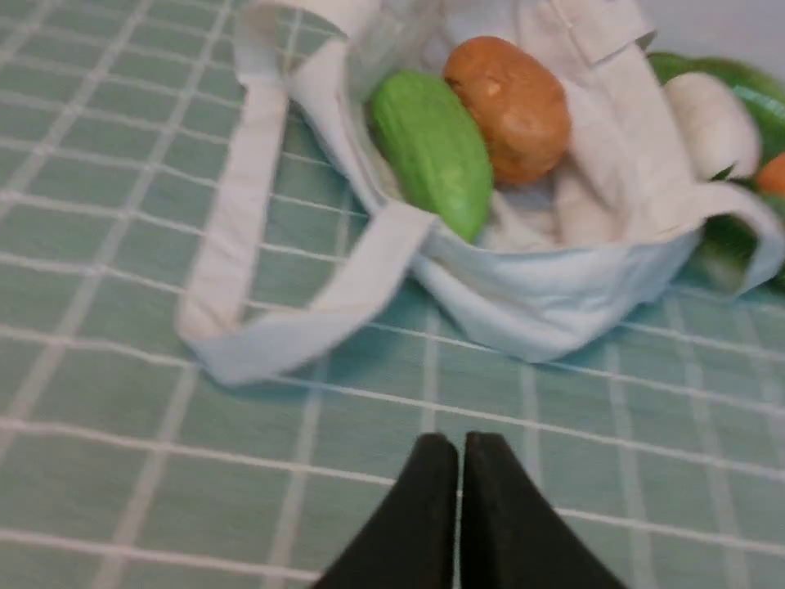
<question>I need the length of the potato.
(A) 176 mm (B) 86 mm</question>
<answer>(B)</answer>
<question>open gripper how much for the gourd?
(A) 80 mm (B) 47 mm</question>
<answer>(B)</answer>
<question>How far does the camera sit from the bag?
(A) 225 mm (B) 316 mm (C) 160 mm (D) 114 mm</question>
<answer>(B)</answer>
